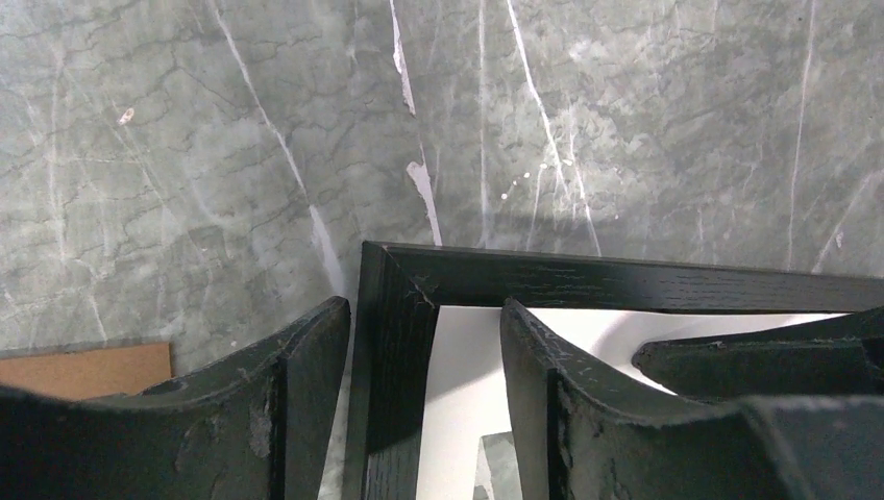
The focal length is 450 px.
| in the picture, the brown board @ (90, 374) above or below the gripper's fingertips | Below |
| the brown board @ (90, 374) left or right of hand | Left |
